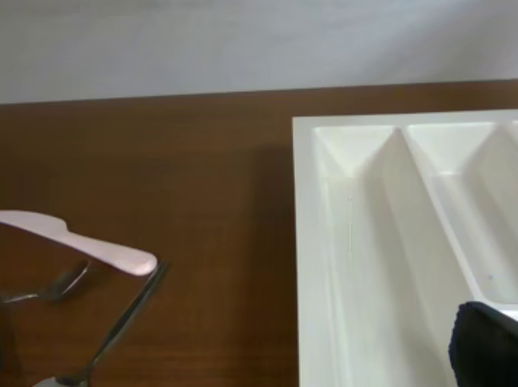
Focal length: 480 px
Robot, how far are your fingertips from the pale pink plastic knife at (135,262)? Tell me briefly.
The pale pink plastic knife is 27.4 cm away.
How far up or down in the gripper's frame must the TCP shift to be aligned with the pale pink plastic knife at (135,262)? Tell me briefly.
It's 15.3 cm down in the gripper's frame.
